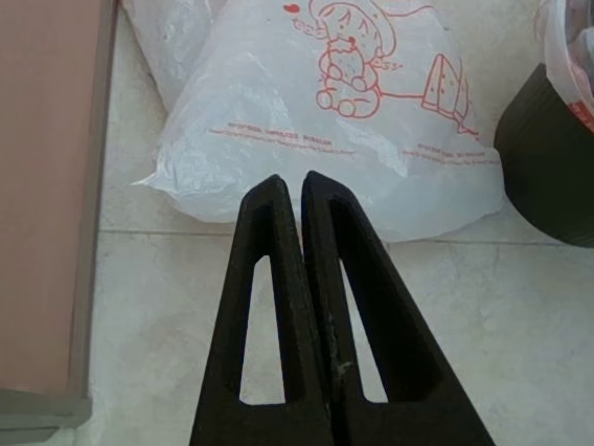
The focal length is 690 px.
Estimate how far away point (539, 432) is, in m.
0.666
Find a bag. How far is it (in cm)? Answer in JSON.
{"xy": [293, 37], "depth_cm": 63.7}
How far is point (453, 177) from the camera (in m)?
0.664
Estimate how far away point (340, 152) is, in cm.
60.7
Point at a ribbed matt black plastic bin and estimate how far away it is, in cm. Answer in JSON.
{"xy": [580, 194], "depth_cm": 60.4}
